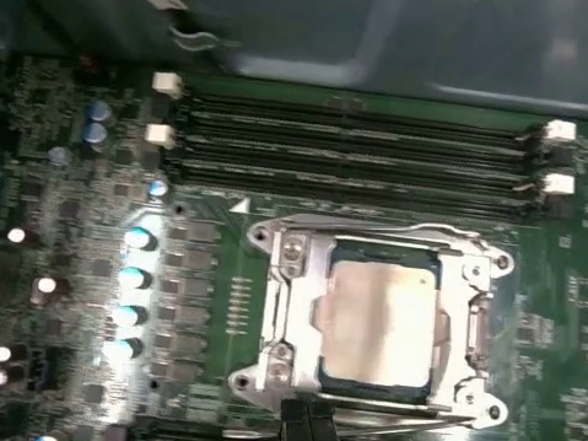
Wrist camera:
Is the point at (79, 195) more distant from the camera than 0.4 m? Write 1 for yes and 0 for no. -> 0
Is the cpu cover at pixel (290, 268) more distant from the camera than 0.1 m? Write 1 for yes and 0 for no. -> 1
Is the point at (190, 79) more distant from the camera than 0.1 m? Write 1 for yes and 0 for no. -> 1
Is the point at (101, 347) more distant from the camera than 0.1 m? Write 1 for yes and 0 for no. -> 1
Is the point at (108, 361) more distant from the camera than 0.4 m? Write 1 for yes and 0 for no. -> 0
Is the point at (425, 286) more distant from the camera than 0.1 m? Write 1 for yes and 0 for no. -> 1
